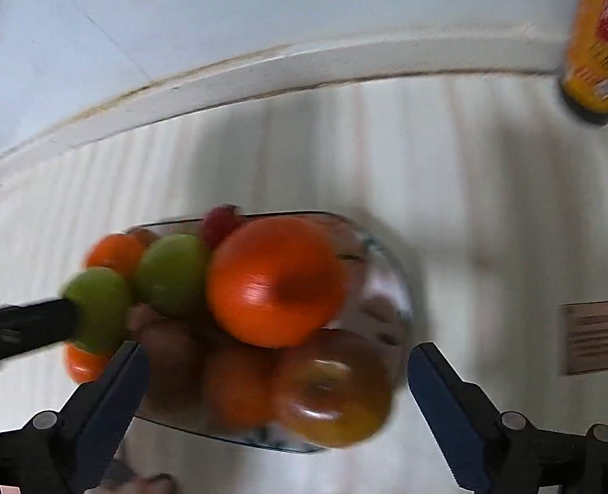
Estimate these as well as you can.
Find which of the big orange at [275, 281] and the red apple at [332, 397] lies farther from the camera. That would be the big orange.
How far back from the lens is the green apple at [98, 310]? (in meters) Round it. Its depth is about 0.19 m.
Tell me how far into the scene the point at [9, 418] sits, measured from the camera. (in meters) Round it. Roughly 0.30 m.
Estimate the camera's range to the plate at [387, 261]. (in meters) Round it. It's about 0.21 m away.
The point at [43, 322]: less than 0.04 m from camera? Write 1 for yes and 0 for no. 0
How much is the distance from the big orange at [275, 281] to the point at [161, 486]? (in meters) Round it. Somewhere around 0.22 m.
